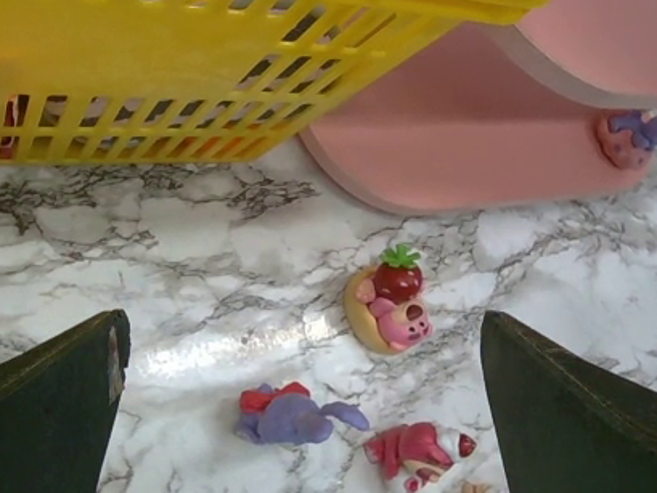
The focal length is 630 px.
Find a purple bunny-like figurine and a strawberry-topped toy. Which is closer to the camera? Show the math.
Purple bunny-like figurine: pixel (283, 415), depth: about 33.6 cm
Strawberry-topped toy: pixel (386, 312), depth: about 40.9 cm
Compare the depths: 33.6 < 40.9
Closer: purple bunny-like figurine
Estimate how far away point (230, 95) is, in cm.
30.0
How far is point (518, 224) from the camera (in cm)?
53.5
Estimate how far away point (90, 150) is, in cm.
34.1
